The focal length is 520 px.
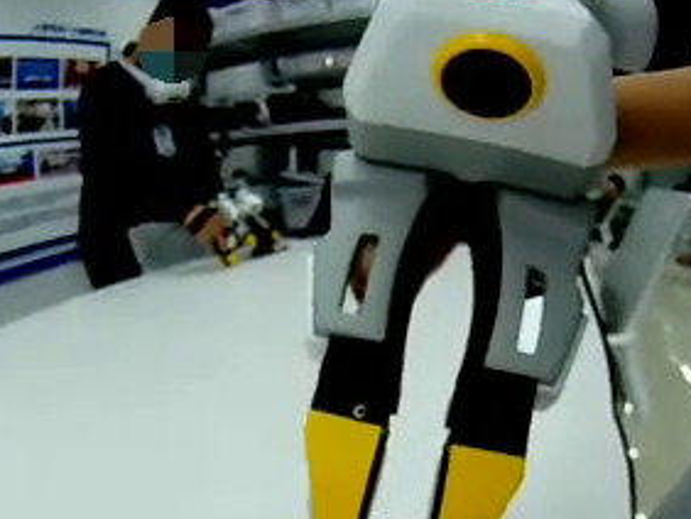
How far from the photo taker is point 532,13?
10.6 centimetres

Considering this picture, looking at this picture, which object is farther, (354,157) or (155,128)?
(155,128)

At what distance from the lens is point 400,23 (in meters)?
0.116

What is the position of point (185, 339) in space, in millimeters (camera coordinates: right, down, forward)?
(-252, 117, 782)

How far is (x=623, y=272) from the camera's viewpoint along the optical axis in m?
1.090

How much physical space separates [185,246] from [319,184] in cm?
110.9

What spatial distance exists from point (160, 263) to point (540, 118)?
58.57 inches

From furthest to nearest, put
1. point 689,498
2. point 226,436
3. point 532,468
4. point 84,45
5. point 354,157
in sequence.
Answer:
point 84,45
point 226,436
point 532,468
point 689,498
point 354,157

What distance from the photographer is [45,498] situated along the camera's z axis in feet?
1.186

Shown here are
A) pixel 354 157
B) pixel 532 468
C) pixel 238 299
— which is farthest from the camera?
pixel 238 299

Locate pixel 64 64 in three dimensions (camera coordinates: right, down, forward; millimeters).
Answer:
(-1367, -1061, 2214)

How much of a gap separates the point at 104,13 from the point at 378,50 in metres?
2.919

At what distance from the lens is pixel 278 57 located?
2996 mm

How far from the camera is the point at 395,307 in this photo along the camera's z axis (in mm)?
145

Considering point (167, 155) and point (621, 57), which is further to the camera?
point (167, 155)

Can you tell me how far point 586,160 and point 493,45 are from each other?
45 millimetres

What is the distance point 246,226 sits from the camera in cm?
148.9

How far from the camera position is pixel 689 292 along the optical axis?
3.724 metres

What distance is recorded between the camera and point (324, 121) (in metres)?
2.260

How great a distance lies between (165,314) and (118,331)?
0.108m

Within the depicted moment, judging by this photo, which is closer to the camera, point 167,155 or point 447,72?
point 447,72

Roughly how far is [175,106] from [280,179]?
1.190 m

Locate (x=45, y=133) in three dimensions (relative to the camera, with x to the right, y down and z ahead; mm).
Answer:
(-1412, -692, 2162)
